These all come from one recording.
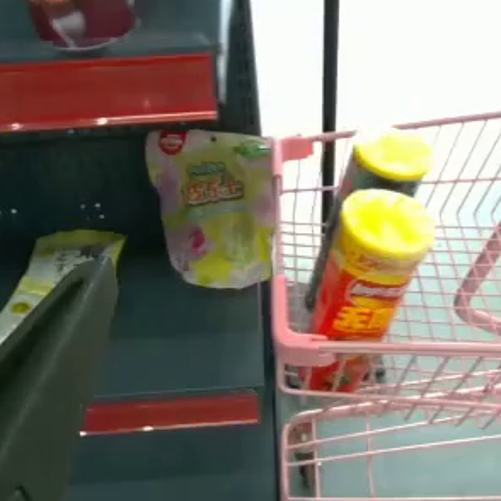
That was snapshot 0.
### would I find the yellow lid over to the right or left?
right

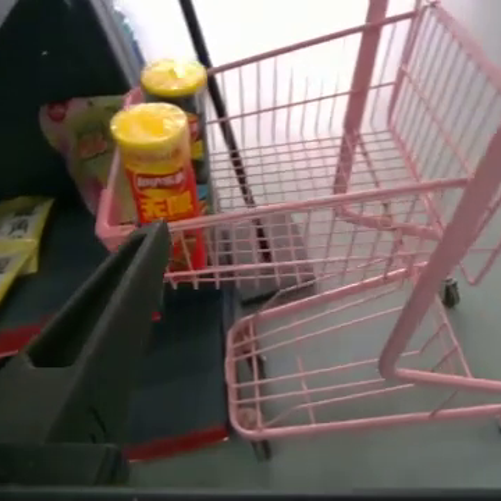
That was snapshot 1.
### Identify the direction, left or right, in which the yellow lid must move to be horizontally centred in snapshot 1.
right

